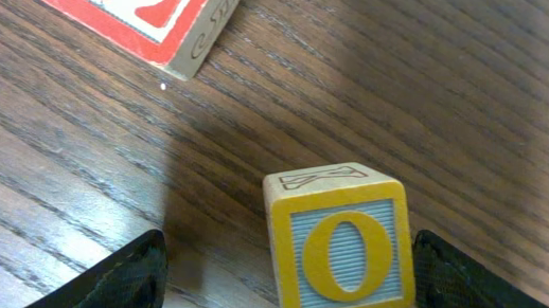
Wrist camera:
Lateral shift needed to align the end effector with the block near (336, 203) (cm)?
Right 1.2cm
